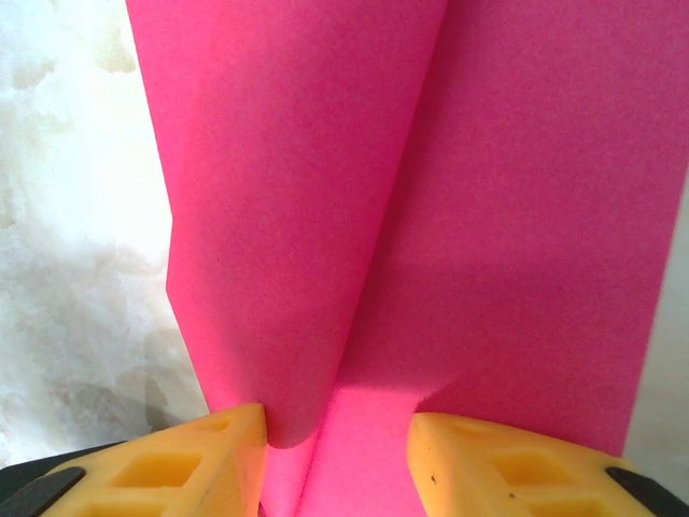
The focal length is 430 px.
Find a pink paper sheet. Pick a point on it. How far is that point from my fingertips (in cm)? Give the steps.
Where the fingertips would meet: pixel (347, 423), depth ≈ 9.3 cm
Pink paper sheet: pixel (503, 307), depth ≈ 7.1 cm
Forward = object depth - fingertip depth = 7.1 - 9.3 = -2.2 cm
Right of the fingertips ≈ 2.6 cm
Down from the fingertips ≈ -2.8 cm
Total distance = √(forward² + right² + down²) = √((-2.2)² + 2.6² + (-2.8)²) = 4.4 cm
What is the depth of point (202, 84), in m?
0.076
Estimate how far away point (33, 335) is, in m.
0.162
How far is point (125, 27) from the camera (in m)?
0.087
